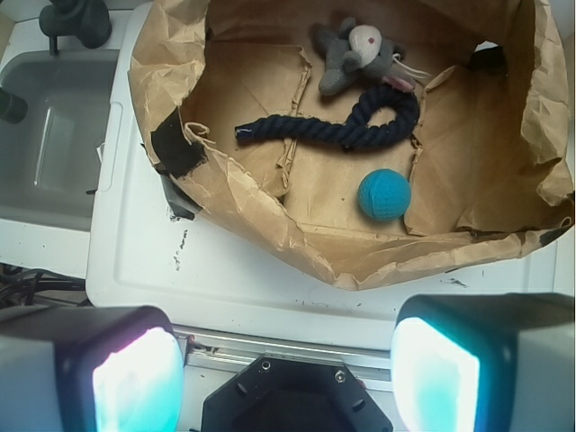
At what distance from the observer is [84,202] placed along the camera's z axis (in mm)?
333

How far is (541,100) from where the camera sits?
0.140 metres

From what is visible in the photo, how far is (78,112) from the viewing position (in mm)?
334

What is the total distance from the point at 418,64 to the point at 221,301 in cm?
25.9

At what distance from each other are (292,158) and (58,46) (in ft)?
0.903

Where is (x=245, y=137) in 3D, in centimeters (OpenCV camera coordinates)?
(-2.3, -6.7, 23.7)

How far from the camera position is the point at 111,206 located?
253 mm

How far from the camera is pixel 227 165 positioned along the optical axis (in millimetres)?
127

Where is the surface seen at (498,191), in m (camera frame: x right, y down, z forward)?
(0.154, -0.020, 0.195)

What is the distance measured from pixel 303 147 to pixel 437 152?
0.363 feet

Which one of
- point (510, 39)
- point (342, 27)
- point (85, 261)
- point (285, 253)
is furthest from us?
point (85, 261)

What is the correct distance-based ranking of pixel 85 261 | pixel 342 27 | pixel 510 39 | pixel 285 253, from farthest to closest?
pixel 85 261
pixel 342 27
pixel 510 39
pixel 285 253

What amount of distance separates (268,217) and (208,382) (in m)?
0.192

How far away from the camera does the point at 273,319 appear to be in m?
0.240

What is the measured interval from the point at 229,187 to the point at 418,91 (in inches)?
7.60

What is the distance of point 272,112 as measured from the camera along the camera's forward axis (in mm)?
250

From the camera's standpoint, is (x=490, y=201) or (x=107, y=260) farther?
(x=107, y=260)

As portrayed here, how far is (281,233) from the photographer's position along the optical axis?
0.405 ft

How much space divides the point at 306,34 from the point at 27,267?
0.340 m

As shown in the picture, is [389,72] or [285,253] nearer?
[285,253]

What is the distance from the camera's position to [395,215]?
0.218 meters

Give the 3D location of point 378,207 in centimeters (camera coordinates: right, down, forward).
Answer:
(7.6, -1.0, 21.5)
